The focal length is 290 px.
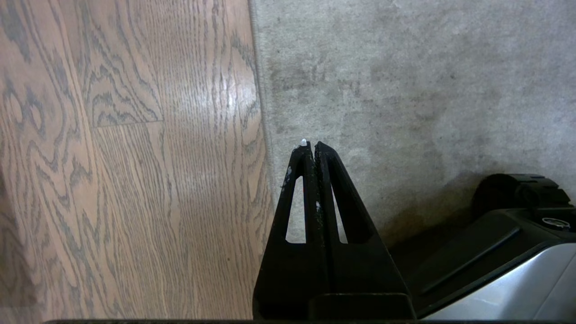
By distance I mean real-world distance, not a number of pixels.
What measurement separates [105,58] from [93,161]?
0.561 ft

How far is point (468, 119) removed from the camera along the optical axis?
0.466 m

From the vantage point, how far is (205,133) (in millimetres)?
486

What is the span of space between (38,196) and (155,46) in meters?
0.339

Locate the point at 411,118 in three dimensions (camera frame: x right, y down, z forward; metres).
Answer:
(0.197, -0.075, 0.468)

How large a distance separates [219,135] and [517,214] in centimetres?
40.5

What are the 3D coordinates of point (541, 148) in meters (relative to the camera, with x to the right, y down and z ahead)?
(0.408, -0.027, 0.472)

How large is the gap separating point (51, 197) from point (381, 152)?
0.572 meters

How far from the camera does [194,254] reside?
536 mm

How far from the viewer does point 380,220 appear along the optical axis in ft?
1.664

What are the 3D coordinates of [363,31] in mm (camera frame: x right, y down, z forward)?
(115, -200, 441)

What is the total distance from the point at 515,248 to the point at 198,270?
47.4 cm

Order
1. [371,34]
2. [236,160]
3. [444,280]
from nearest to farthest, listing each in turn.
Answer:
[444,280]
[371,34]
[236,160]

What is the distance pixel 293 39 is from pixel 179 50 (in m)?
0.176

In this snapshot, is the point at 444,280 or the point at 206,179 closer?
the point at 444,280

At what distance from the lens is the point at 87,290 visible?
55.7cm

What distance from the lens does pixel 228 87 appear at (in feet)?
1.538

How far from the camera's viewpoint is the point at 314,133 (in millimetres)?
477

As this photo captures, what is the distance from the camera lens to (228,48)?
0.456 m

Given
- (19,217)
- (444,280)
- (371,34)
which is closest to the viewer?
(444,280)

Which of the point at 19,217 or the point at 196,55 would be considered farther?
the point at 19,217

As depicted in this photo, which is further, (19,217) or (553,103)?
(19,217)

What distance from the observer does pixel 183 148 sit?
0.492 meters
